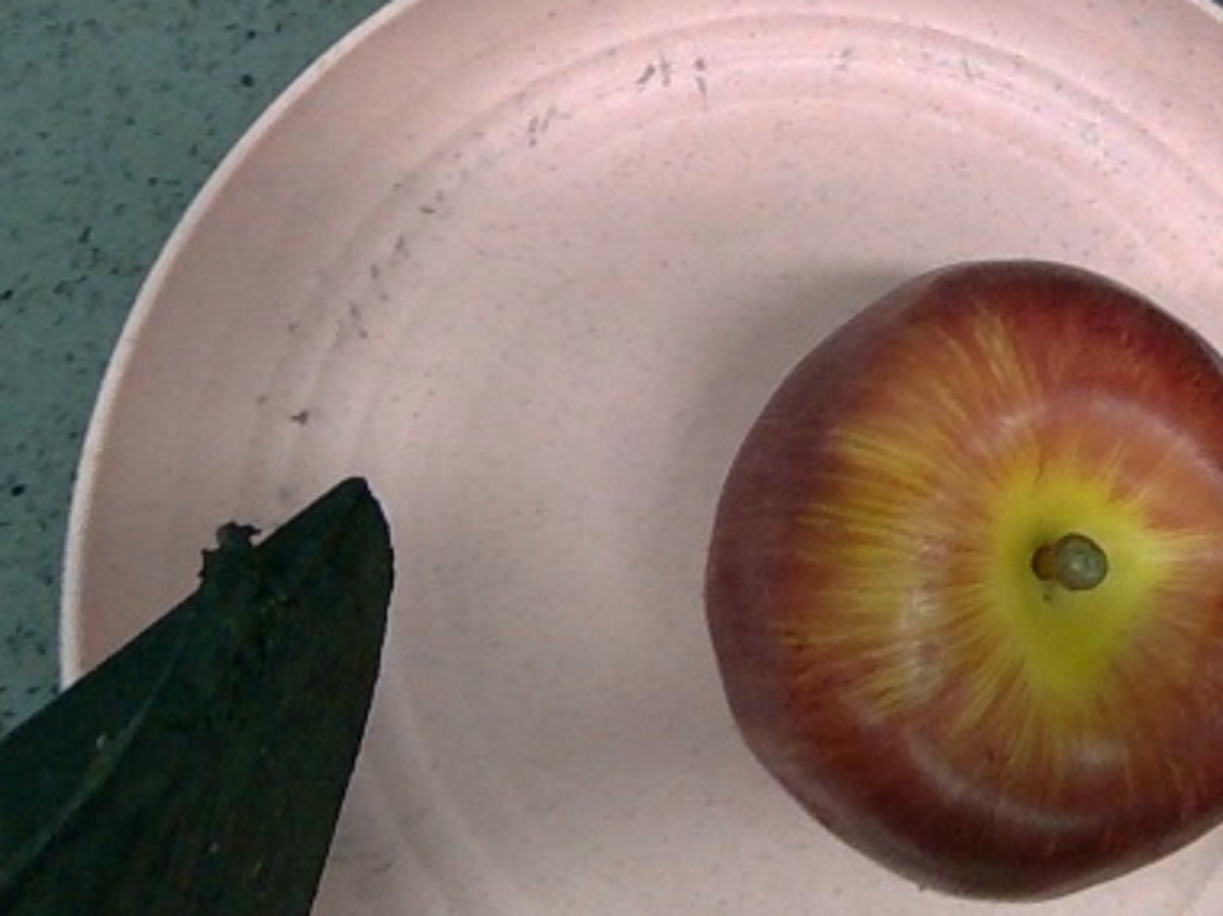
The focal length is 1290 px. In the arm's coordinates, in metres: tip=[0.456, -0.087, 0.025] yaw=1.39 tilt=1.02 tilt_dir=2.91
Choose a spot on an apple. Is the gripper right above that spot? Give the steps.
Apple: at (1021, 582)
Spot straight below the gripper: (840, 656)
Gap right in the picture ≈ 0.021 m
Gap up in the picture ≈ 0.009 m
Picture right, in the arm's axes = (cos(yaw), sin(yaw)) = (cos(1.39), sin(1.39)) = (0.180, 0.984)
Picture up, in the arm's axes = (-sin(yaw), cos(yaw)) = (-0.984, 0.180)
Move = gap right * picture right + gap up * picture up = 0.021 * (0.180, 0.984) + 0.009 * (-0.984, 0.180) = (-0.005, 0.022) m
Goal = tip + move = (0.456, -0.087) + (-0.005, 0.022) = (0.451, -0.065) m
Length of the move = sqrt((-0.005)^2 + 0.022^2) = 0.023 m
Lined up (within 0.02 m)? 0.023 >= 0.02, so no
